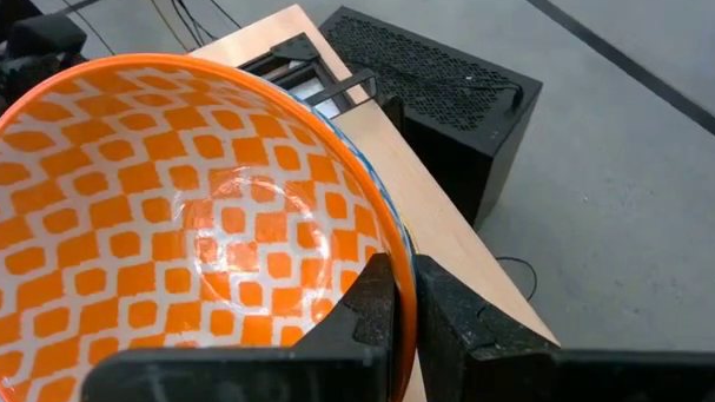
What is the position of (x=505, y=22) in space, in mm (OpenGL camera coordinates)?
(702, 841, -1782)

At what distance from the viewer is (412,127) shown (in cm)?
88.7

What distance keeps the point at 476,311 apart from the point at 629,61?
1985mm

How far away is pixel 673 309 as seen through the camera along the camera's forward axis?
1.12m

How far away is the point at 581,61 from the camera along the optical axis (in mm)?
1615

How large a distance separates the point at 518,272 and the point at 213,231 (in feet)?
4.15

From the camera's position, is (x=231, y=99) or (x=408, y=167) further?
(x=408, y=167)

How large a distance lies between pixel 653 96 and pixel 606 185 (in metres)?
0.49

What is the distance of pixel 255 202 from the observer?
0.15 m

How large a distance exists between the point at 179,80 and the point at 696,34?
7.318 feet

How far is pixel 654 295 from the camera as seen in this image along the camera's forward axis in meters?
1.14

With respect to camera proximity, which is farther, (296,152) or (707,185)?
(707,185)

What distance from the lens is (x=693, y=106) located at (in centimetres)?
143.3

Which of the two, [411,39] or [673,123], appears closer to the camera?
[411,39]

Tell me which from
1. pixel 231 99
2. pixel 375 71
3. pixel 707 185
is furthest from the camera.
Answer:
pixel 707 185

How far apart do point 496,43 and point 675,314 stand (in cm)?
127.4

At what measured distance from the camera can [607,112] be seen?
1.48 metres

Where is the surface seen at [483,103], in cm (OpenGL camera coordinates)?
(28.7, 22.2, -85.9)

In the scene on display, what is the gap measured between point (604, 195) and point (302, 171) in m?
1.48

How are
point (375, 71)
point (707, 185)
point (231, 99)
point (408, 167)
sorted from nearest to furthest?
point (231, 99), point (408, 167), point (375, 71), point (707, 185)

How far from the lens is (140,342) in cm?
14.1

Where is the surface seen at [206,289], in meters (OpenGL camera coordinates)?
(-0.060, -0.035, -0.151)

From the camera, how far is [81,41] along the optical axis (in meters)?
0.32
